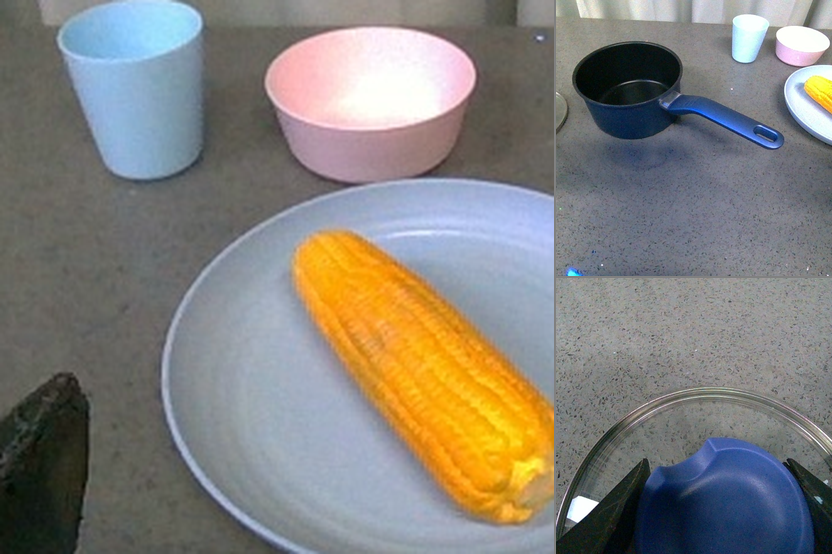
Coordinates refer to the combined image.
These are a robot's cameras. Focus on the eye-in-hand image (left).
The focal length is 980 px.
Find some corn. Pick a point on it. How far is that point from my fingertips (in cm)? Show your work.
Where the fingertips would meet: pixel (484, 397), depth ≈ 10.0 cm
Corn: pixel (432, 368), depth ≈ 36.5 cm
Ahead = object depth - fingertip depth = 36.5 - 10.0 = 26.5 cm
Right of the fingertips ≈ 0.1 cm
Down from the fingertips ≈ 4.9 cm
Total distance = sqrt(ahead^2 + right^2 + down^2) = sqrt(26.5^2 + 0.1^2 + 4.9^2) = 26.9 cm
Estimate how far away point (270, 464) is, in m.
0.380
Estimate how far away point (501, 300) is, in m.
0.461
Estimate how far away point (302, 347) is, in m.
0.434
